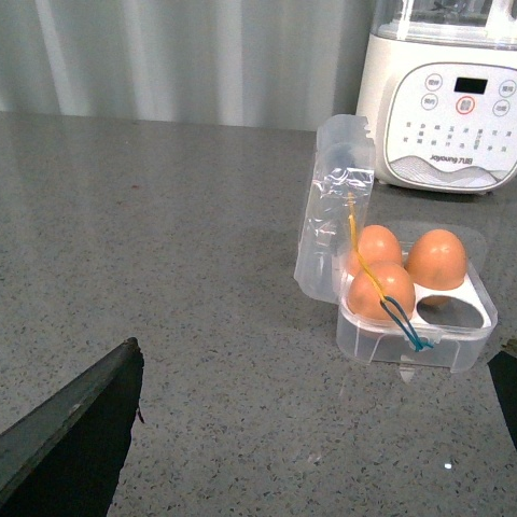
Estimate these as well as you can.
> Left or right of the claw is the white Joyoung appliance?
right
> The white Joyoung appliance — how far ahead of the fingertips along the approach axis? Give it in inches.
16.0 in
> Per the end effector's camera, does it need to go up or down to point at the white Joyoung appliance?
up
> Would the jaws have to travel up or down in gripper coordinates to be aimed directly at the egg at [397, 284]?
down
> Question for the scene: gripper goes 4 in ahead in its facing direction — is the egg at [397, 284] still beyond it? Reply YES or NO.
YES
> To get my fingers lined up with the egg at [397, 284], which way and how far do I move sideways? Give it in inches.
right: 2.6 in
